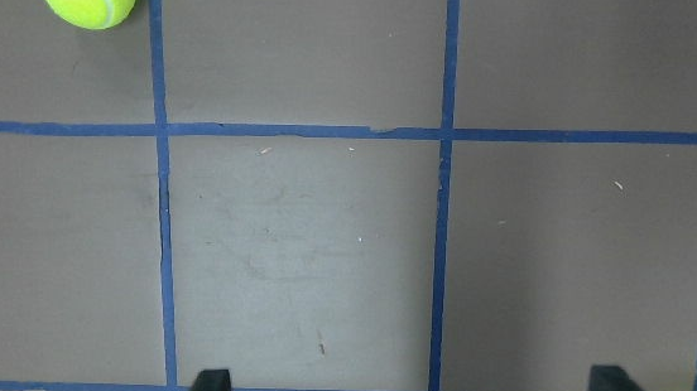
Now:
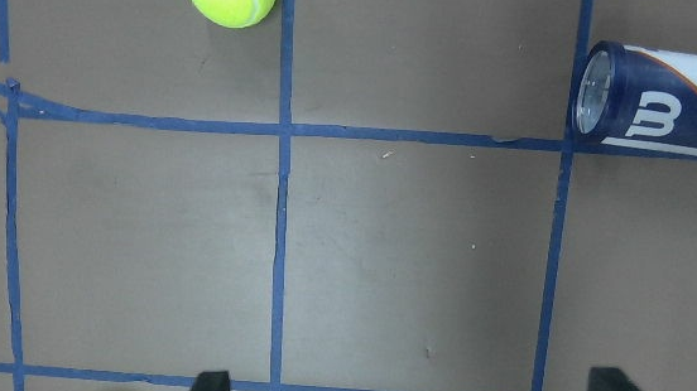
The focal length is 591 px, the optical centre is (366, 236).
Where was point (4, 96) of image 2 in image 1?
out of view
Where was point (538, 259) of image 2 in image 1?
[426, 249]
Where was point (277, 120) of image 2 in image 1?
[153, 120]
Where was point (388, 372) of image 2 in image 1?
[284, 370]
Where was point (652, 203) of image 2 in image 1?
[535, 188]
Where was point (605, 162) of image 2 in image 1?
[484, 148]
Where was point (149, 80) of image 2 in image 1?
[22, 85]
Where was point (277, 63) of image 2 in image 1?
[148, 63]
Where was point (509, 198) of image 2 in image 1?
[391, 189]
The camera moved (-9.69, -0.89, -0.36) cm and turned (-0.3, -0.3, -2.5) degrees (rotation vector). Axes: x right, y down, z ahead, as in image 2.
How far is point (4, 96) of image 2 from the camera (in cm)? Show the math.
Match in image 1: out of view, so can't triangulate
Depth ≈ 50.0 cm
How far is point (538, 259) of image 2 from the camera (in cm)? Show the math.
Match in image 1: (426, 249)
Lens distortion: small
Corrected for the turn = (426, 249) rotated by (0.3, 0.3, 2.5) degrees = (429, 249)
Shift in x = 429 - 538 = -109 px
Pixels from centre = 429 - 366 = 63 px
Depth = (focal length * move right - pixels from centre * move ahead) / shift = (591 * (-9.69) - 63 * (-0.36)) / (-109) = (-5726.79 - (-22.68)) / (-109) = -5704.11 / (-109) = 52.3 cm
